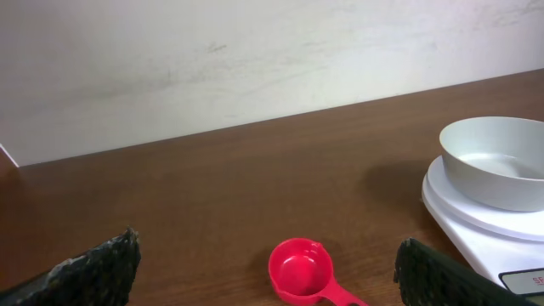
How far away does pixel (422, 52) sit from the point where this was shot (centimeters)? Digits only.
58.6
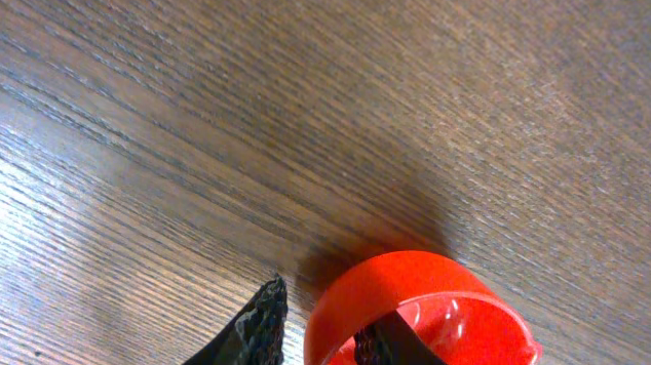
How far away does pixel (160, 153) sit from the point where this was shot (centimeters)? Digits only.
9.5
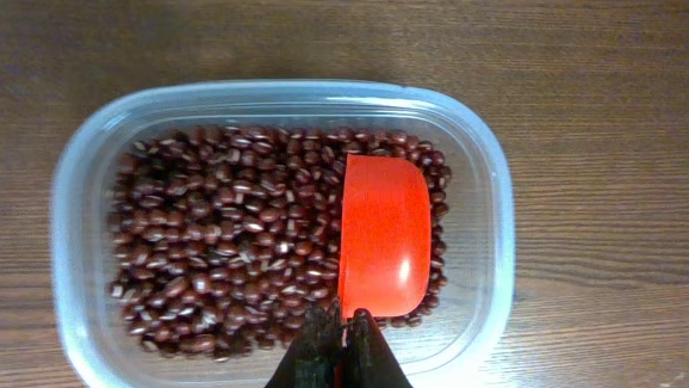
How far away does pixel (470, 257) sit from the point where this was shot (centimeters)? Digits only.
22.0
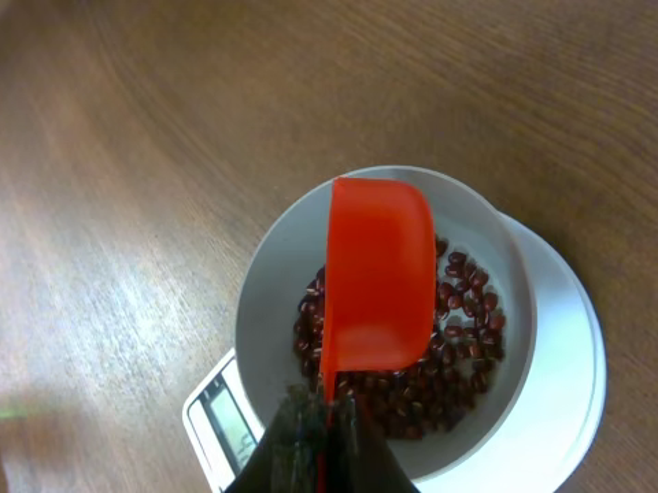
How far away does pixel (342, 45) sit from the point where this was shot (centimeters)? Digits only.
33.6
